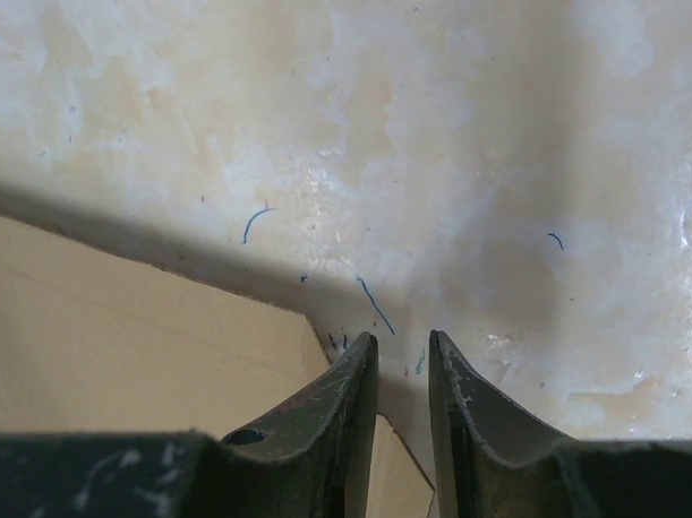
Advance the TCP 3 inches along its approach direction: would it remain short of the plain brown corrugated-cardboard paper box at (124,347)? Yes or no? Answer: no
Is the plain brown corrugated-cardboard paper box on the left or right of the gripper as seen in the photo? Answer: left
